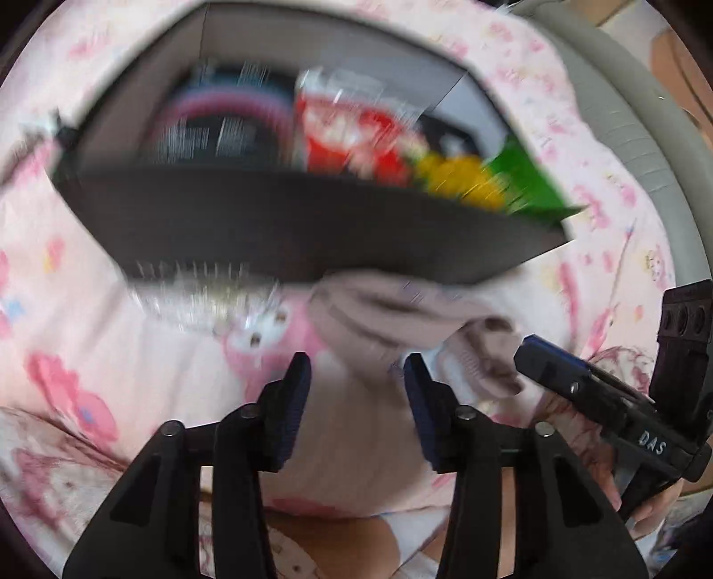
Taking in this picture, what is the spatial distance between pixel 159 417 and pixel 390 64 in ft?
1.213

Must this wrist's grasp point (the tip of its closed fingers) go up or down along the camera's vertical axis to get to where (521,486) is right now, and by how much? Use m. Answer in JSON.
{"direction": "down", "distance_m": 0.020}

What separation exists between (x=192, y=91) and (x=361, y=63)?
0.190 m

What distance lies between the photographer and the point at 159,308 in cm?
12.1

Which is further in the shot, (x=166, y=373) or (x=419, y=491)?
(x=419, y=491)

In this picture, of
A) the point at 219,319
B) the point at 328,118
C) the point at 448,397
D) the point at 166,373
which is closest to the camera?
the point at 448,397

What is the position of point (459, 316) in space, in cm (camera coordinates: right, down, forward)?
(6.0, 1.4, 14.7)

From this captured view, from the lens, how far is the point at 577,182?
310 mm

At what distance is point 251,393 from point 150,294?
79mm

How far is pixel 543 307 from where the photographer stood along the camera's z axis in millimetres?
212

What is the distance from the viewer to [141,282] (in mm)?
121

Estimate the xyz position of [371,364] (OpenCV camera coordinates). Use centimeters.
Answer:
(1.0, 4.1, 15.1)

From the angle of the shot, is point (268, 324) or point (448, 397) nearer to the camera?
point (448, 397)

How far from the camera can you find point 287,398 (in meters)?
0.083

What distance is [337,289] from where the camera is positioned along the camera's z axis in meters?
0.153

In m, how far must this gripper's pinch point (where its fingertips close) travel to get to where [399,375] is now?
0.038

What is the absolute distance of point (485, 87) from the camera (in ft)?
0.724

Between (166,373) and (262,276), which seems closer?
(166,373)

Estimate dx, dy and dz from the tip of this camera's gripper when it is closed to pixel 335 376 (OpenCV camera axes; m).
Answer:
(-0.010, 0.012, 0.017)

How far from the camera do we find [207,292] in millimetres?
137

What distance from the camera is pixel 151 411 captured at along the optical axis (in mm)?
100

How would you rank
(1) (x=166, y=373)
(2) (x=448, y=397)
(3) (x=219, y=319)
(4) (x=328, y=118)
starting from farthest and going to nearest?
(4) (x=328, y=118) → (3) (x=219, y=319) → (1) (x=166, y=373) → (2) (x=448, y=397)

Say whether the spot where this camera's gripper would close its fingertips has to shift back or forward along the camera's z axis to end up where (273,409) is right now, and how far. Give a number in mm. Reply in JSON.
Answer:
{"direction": "back", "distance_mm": 53}

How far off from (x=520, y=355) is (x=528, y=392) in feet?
0.320

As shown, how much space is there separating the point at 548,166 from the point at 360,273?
1.286 feet

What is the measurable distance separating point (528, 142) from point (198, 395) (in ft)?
1.695

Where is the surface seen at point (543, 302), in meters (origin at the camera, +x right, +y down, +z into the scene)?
(0.180, 0.009, 0.214)
